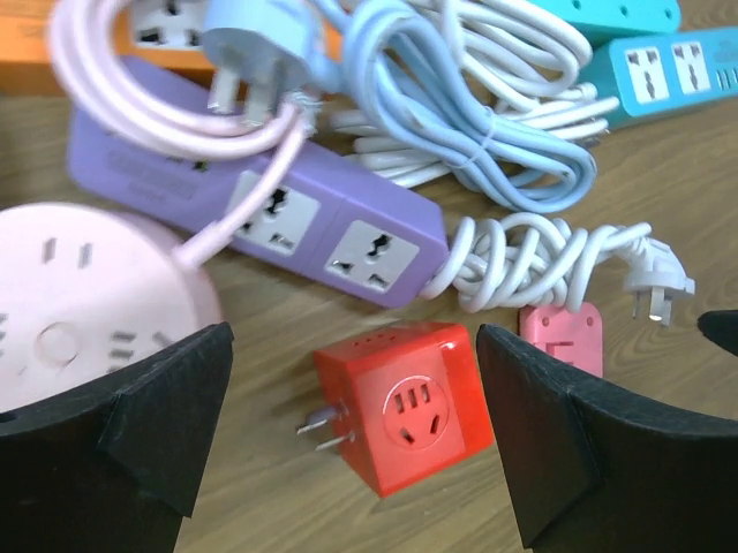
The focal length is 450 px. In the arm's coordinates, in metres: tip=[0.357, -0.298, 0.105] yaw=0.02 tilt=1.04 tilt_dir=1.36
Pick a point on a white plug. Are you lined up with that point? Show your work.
White plug: pixel (657, 275)
Spot straight below the gripper: (297, 332)
Error right in the image ≈ 0.181 m
Error up in the image ≈ 0.028 m
Image right, in the arm's axes = (cos(yaw), sin(yaw)) = (cos(0.02), sin(0.02)) = (1.000, 0.020)
Image up, in the arm's axes = (-sin(yaw), cos(yaw)) = (-0.020, 1.000)
Move = error right × image right + error up × image up = 0.181 × (1.000, 0.020) + 0.028 × (-0.020, 1.000) = (0.180, 0.032) m
Target = tip + move = (0.357, -0.298) + (0.180, 0.032) = (0.537, -0.266) m
Distance to move = √(0.180² + 0.032²) = 0.183 m
Lined up (within 0.02 m)? 0.183 ≥ 0.02, so no
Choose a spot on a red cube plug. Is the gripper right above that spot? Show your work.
Red cube plug: pixel (406, 411)
Spot straight below the gripper: (297, 332)
Error right in the image ≈ 0.034 m
Error up in the image ≈ -0.033 m
Image right, in the arm's axes = (cos(yaw), sin(yaw)) = (cos(0.02), sin(0.02)) = (1.000, 0.020)
Image up, in the arm's axes = (-sin(yaw), cos(yaw)) = (-0.020, 1.000)
Move = error right × image right + error up × image up = 0.034 × (1.000, 0.020) + (-0.033) × (-0.020, 1.000) = (0.035, -0.032) m
Target = tip + move = (0.357, -0.298) + (0.035, -0.032) = (0.392, -0.330) m
Distance to move = √(0.035² + (-0.032)²) = 0.047 m
Lined up (within 0.02 m)? 0.047 ≥ 0.02, so no
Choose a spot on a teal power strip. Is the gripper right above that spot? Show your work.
Teal power strip: pixel (662, 75)
Spot straight below the gripper: (297, 332)
Error right in the image ≈ 0.227 m
Error up in the image ≈ 0.164 m
Image right, in the arm's axes = (cos(yaw), sin(yaw)) = (cos(0.02), sin(0.02)) = (1.000, 0.020)
Image up, in the arm's axes = (-sin(yaw), cos(yaw)) = (-0.020, 1.000)
Move = error right × image right + error up × image up = 0.227 × (1.000, 0.020) + 0.164 × (-0.020, 1.000) = (0.224, 0.169) m
Target = tip + move = (0.357, -0.298) + (0.224, 0.169) = (0.581, -0.129) m
Distance to move = √(0.224² + 0.169²) = 0.281 m
Lined up (within 0.02 m)? 0.281 ≥ 0.02, so no
